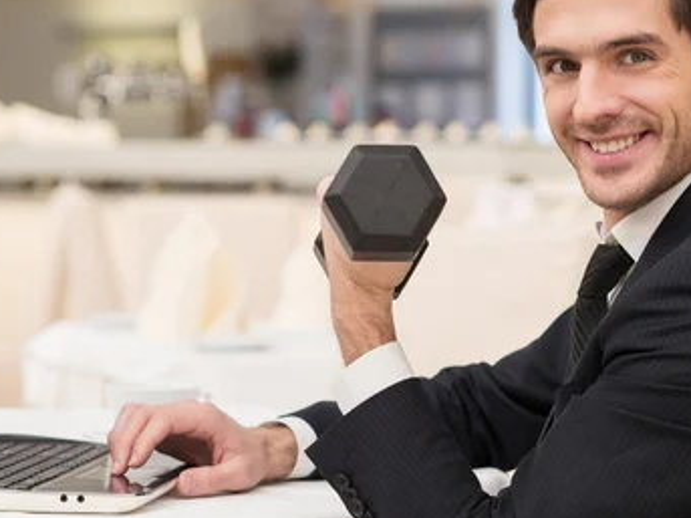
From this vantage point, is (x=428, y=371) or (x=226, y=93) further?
(x=226, y=93)

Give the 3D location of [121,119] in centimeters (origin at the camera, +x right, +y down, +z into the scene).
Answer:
(-97, -60, 767)

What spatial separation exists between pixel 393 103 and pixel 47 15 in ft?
12.4

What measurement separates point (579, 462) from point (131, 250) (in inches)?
174

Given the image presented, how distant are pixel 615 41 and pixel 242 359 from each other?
6.13ft

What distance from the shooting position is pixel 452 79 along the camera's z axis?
49.3 ft

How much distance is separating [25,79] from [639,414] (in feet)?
51.4

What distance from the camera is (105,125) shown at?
8.11 m

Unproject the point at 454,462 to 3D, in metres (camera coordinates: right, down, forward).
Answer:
(0.09, 0.17, 1.48)

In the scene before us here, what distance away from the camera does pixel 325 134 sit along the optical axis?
7241 millimetres

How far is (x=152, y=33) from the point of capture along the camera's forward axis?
1653 cm

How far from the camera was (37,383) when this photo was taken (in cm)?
403

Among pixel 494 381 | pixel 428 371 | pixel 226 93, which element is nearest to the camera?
pixel 494 381

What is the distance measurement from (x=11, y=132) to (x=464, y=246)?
479cm

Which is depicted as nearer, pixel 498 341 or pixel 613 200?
pixel 613 200

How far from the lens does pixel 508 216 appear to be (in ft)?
16.8

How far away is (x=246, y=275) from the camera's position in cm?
579

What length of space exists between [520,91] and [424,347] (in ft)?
37.7

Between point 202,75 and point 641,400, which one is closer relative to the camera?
point 641,400

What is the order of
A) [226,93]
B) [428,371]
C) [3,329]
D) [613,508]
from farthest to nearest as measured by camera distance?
1. [226,93]
2. [3,329]
3. [428,371]
4. [613,508]

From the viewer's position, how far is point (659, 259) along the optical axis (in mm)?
1578

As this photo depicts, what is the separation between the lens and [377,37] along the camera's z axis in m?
15.1

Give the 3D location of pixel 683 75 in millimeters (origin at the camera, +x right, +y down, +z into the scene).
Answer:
(306, -166, 1594)
